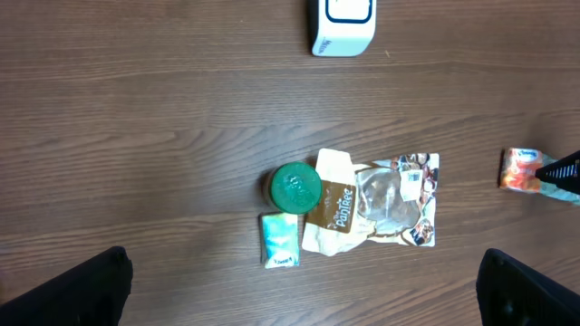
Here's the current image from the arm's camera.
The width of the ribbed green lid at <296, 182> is 6.4 cm.
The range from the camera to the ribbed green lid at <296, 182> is 37.0 cm.
